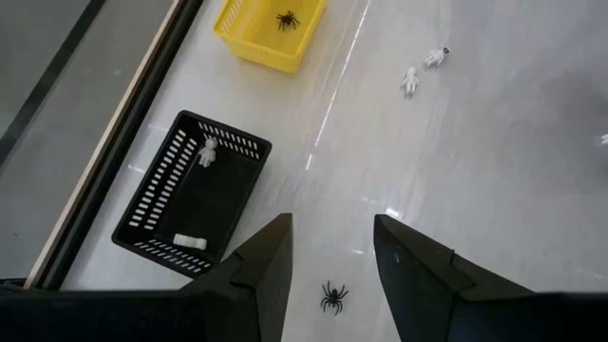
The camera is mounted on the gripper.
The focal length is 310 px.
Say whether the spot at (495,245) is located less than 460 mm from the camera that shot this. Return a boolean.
true
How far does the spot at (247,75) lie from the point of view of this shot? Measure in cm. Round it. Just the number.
41
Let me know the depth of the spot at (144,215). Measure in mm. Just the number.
333
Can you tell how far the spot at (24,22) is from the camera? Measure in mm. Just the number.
1558
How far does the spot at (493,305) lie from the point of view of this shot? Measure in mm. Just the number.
49
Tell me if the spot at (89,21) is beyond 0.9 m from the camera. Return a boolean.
true
